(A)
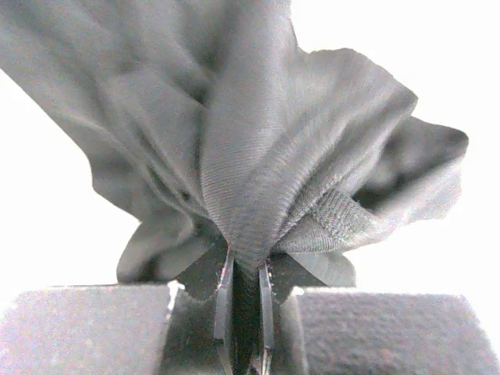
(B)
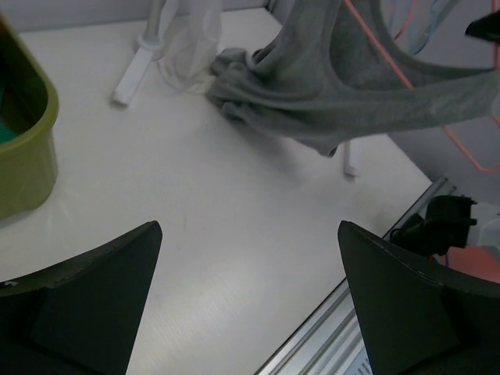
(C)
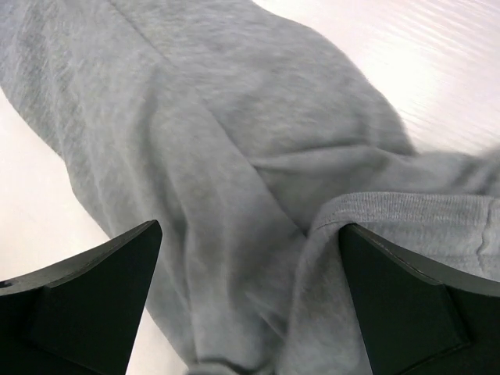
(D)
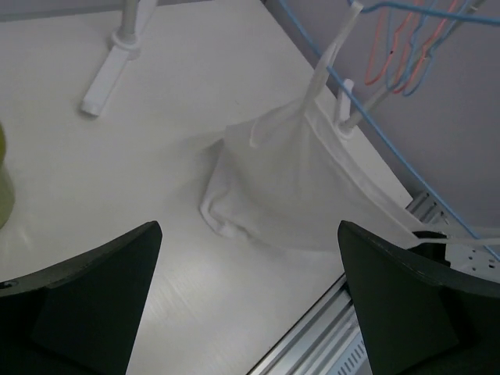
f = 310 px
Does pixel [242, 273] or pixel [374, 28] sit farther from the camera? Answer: pixel [374, 28]
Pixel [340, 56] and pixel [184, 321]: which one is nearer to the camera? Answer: pixel [184, 321]
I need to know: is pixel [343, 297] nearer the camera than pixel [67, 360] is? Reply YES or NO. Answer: NO.
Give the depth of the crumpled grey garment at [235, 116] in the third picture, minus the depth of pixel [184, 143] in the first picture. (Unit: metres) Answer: 0.031
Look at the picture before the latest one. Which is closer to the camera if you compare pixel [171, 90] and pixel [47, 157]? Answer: pixel [171, 90]
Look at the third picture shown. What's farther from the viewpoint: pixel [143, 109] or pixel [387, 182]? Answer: pixel [143, 109]
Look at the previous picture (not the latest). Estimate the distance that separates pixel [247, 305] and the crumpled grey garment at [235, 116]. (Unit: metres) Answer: 0.106
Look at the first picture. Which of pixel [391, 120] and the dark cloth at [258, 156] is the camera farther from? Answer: pixel [391, 120]
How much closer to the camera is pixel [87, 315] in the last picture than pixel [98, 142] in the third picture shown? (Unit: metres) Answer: 0.109
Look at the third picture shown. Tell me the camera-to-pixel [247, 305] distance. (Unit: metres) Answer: 0.169
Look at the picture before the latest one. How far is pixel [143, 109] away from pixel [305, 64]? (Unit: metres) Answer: 0.098
